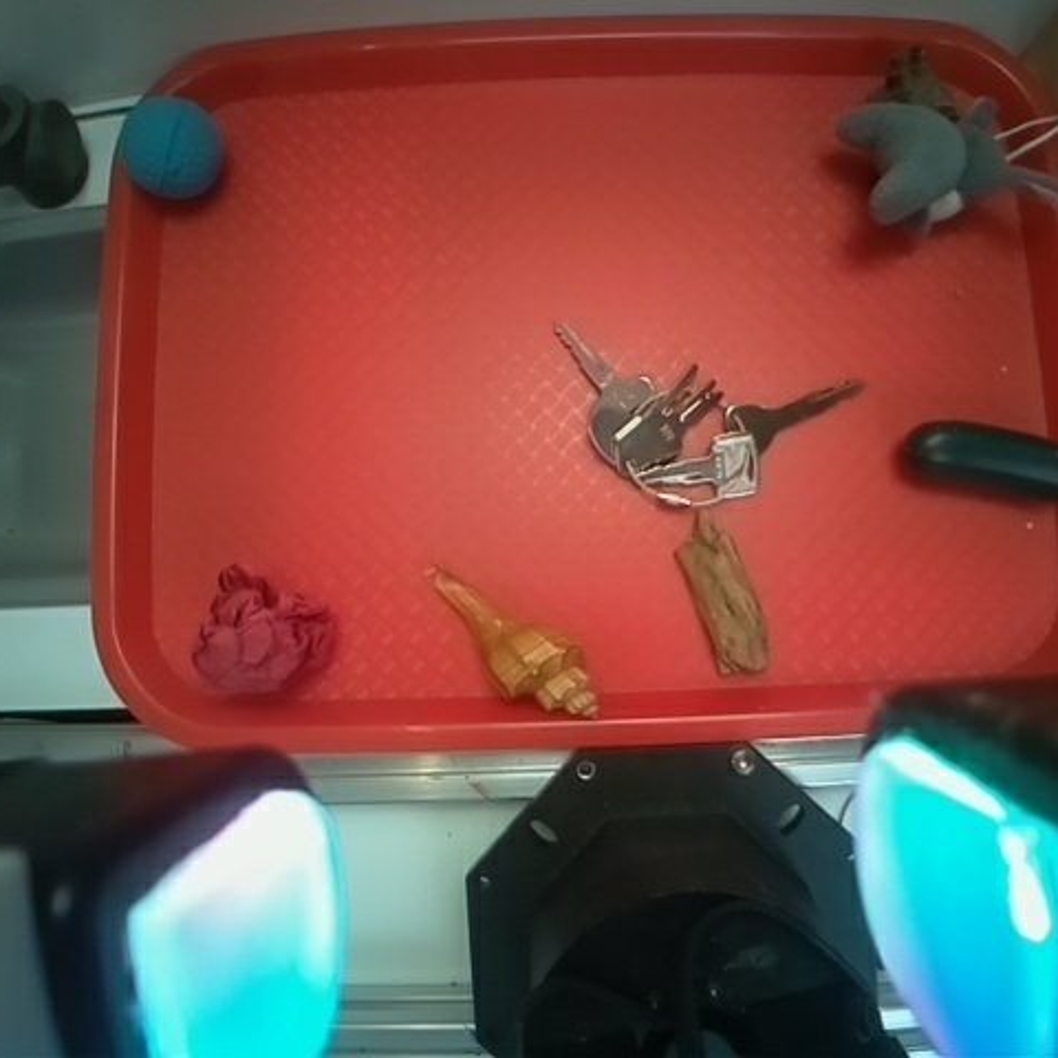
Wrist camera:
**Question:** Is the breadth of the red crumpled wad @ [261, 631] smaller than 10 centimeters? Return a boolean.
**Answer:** true

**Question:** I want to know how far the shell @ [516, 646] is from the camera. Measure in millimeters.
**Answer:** It's roughly 279 millimeters from the lens.

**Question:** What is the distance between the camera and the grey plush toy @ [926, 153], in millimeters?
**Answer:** Approximately 267 millimeters.

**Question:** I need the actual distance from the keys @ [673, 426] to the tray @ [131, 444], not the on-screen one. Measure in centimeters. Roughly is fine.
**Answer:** Roughly 22 centimeters in a straight line.

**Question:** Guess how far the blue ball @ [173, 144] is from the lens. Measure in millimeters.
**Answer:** It's roughly 284 millimeters from the lens.

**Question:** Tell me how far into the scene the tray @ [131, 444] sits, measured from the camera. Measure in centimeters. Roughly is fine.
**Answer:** 29 centimeters, roughly.

